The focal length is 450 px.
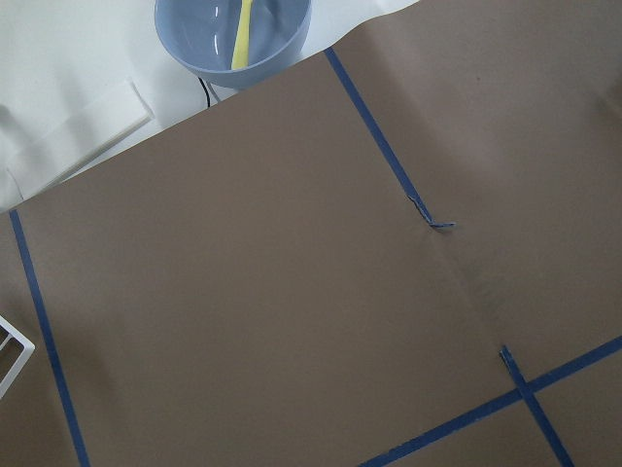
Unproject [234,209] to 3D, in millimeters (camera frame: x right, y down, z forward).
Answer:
(-81, -28, 475)

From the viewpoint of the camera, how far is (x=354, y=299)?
0.435m

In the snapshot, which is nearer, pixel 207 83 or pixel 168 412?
pixel 168 412

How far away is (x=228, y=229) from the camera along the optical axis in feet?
1.544

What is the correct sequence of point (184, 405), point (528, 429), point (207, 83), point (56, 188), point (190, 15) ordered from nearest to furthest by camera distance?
point (528, 429) < point (184, 405) < point (56, 188) < point (190, 15) < point (207, 83)

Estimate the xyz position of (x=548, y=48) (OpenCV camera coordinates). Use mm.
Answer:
(246, -195, 468)

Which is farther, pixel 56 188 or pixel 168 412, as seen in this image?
pixel 56 188

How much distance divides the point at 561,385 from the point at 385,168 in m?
0.254

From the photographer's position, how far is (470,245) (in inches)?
16.98

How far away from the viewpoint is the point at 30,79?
25.84 inches

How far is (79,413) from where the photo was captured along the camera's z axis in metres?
0.447

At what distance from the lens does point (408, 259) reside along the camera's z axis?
43.7 centimetres

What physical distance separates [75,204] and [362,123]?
1.078 feet

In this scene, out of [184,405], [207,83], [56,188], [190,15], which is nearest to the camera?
[184,405]

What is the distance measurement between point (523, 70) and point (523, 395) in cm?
32.0

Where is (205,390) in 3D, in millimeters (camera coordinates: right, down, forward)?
(-102, 148, 434)

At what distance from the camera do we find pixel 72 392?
1.485ft

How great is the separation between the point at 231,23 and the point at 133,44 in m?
0.156

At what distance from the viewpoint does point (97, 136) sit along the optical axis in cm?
61.2

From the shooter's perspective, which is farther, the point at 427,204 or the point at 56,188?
the point at 56,188

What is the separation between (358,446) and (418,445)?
0.053 m

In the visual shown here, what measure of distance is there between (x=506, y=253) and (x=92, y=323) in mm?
418

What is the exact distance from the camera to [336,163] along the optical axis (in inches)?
18.52
